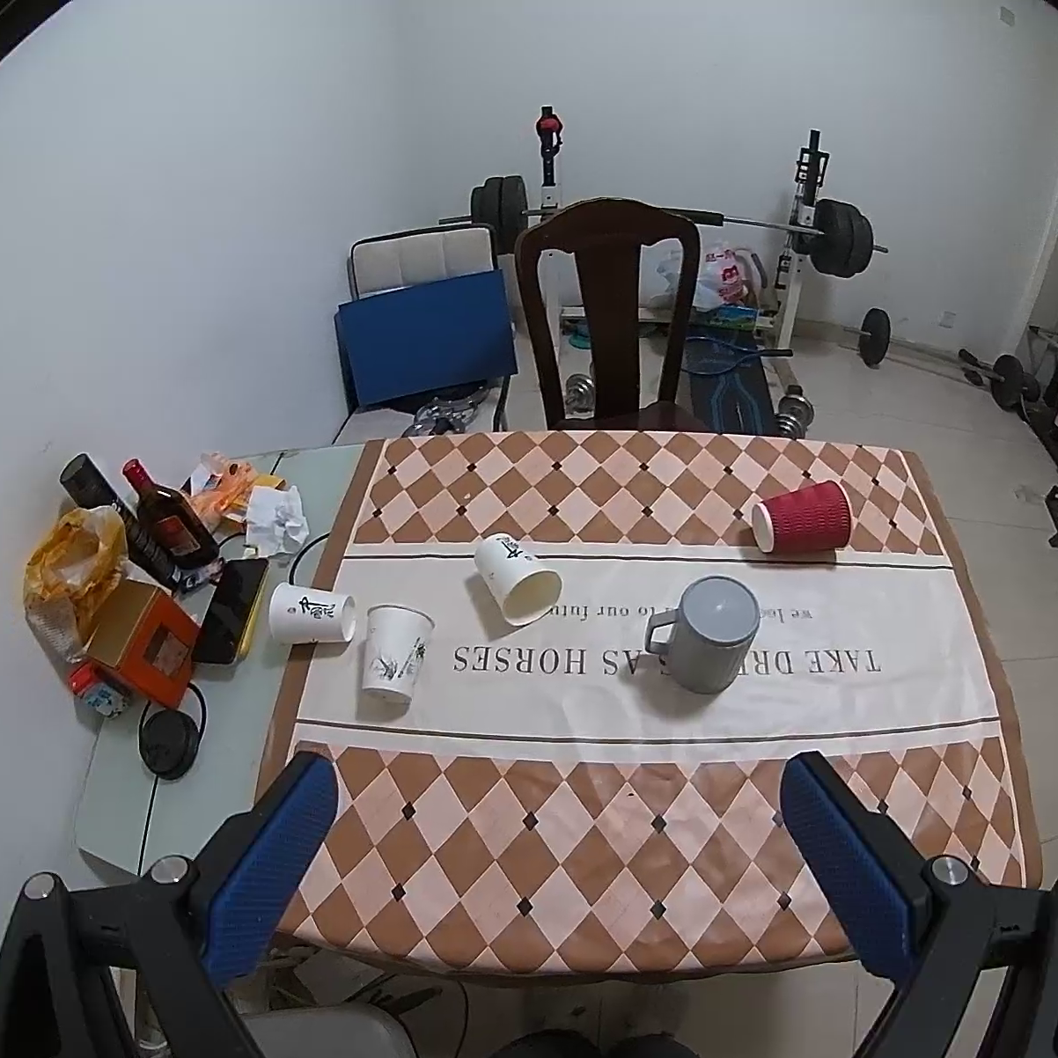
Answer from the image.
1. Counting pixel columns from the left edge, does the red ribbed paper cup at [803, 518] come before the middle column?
No
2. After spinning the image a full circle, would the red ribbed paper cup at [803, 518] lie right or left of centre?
Right
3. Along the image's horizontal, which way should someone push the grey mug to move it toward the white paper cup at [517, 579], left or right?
Left
